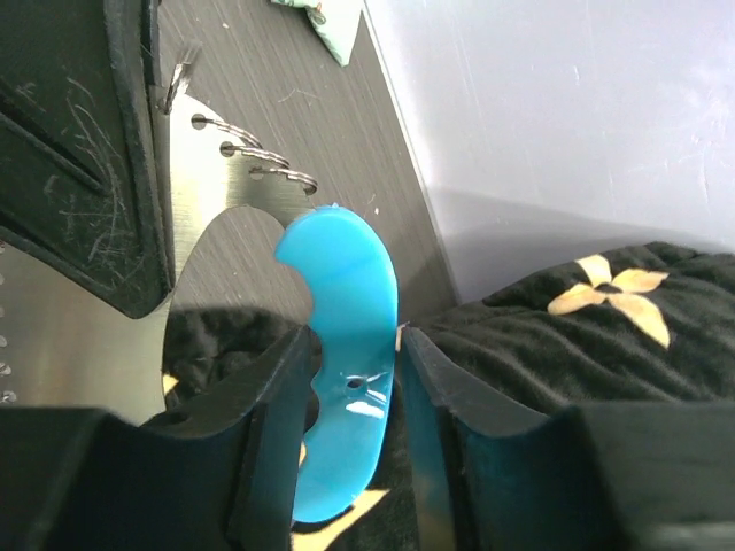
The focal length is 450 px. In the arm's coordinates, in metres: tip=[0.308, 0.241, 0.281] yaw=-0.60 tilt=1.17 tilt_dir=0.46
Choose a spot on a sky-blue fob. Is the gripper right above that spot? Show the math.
Sky-blue fob: at (342, 333)
Spot straight below the gripper: (354, 334)
Error right in the picture ~ -0.009 m
Error up in the picture ~ 0.001 m
Picture right, in the arm's axes = (cos(yaw), sin(yaw)) = (cos(-0.60), sin(-0.60)) = (0.825, -0.565)
Picture up, in the arm's axes = (-sin(yaw), cos(yaw)) = (0.565, 0.825)
Move = error right * picture right + error up * picture up = -0.009 * (0.825, -0.565) + 0.001 * (0.565, 0.825) = (-0.007, 0.006) m
Target = tip + move = (0.308, 0.241) + (-0.007, 0.006) = (0.301, 0.247) m
Distance to move = sqrt((-0.007)**2 + 0.006**2) = 0.009 m
Lined up (within 0.02 m)? 0.009 < 0.02, so yes
